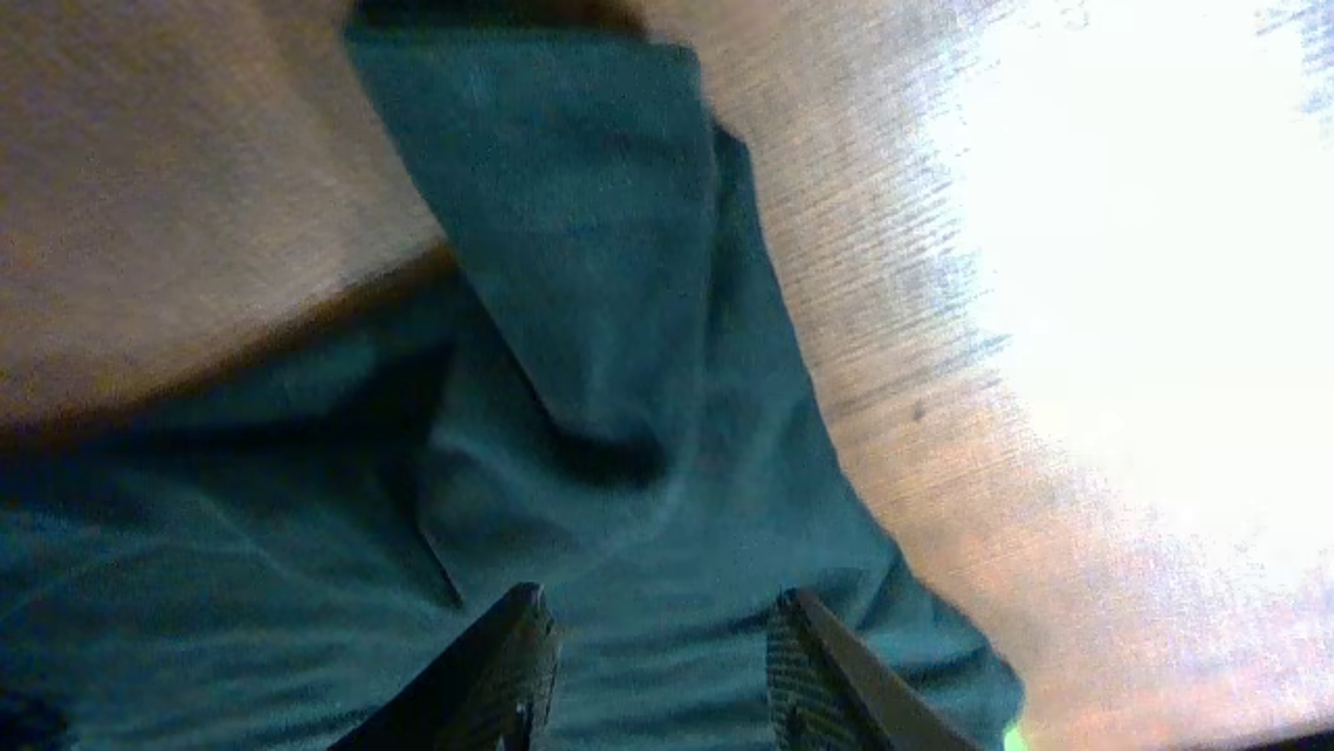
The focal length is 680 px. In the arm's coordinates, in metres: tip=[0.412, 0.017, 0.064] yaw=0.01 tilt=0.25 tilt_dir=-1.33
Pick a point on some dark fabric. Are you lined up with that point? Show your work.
Dark fabric: pixel (549, 428)
Going straight down, the gripper lands at: (646, 360)
Error right in the image ≈ -0.022 m
Error up in the image ≈ -0.019 m
Image right, in the arm's axes = (cos(yaw), sin(yaw)) = (cos(0.01), sin(0.01)) = (1.000, 0.010)
Image up, in the arm's axes = (-sin(yaw), cos(yaw)) = (-0.010, 1.000)
Move = error right × image right + error up × image up = -0.022 × (1.000, 0.010) + (-0.019) × (-0.010, 1.000) = (-0.022, -0.019) m
New position = tip + move = (0.412, 0.017) + (-0.022, -0.019) = (0.390, -0.002) m
Length of the move = √((-0.022)² + (-0.019)²) = 0.029 m
Lined up (within 0.02 m)? 0.029 ≥ 0.02, so no
